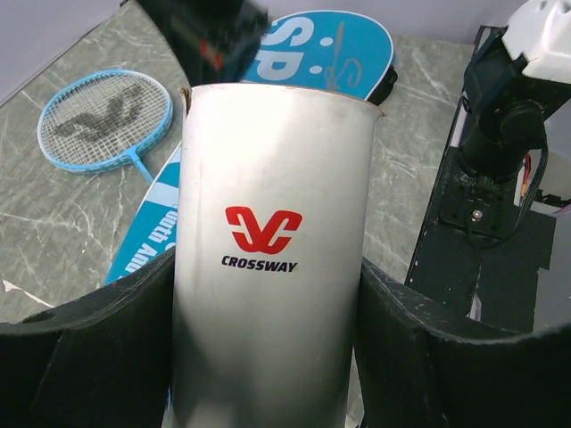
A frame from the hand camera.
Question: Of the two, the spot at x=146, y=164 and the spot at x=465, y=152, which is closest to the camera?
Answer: The spot at x=465, y=152.

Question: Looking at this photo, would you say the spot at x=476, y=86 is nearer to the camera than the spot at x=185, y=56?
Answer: No.

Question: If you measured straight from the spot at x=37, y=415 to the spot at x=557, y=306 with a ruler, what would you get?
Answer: 15.9 in.

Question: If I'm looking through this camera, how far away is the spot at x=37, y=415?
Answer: 2.5 in.

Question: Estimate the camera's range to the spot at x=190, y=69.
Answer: 11.4 in.

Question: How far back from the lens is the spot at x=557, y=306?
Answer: 12.8 in.

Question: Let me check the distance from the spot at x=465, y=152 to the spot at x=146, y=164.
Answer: 16.1 in.

